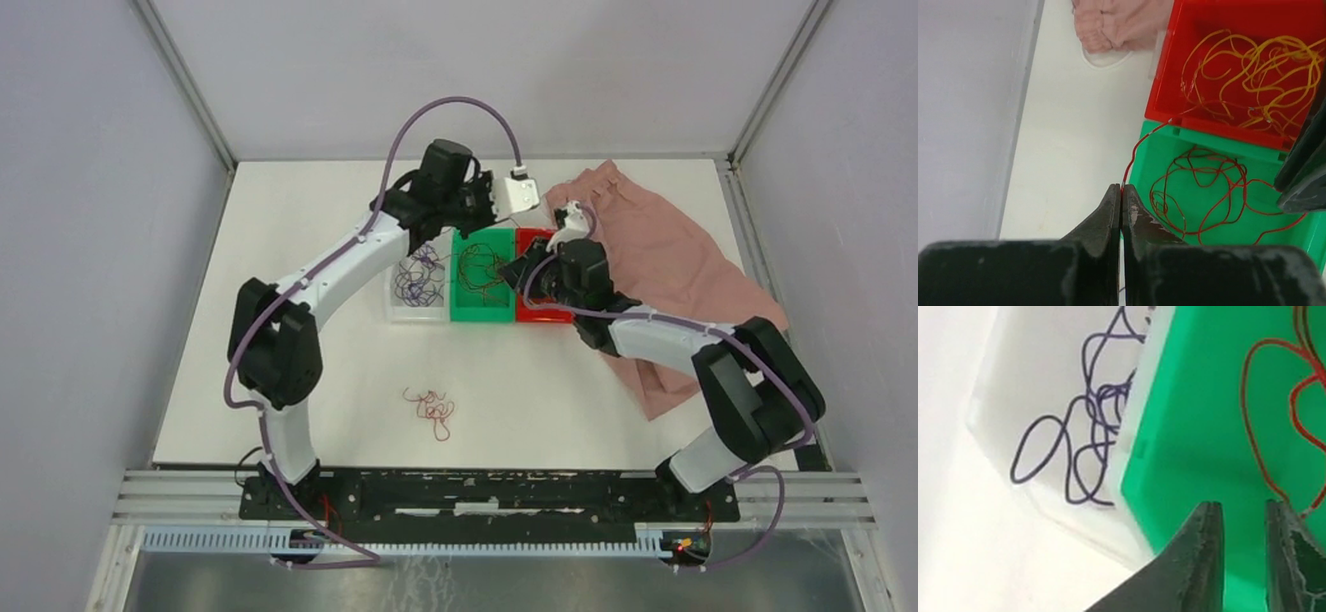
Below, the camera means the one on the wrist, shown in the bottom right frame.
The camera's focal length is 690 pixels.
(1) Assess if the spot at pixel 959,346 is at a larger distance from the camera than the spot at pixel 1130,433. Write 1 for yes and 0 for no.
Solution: 1
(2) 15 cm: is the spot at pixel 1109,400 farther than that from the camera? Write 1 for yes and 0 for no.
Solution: 1
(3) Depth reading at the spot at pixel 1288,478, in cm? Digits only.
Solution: 28.0
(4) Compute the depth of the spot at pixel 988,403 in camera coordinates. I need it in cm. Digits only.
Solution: 33.4
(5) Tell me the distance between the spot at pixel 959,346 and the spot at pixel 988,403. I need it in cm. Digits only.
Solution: 20.8
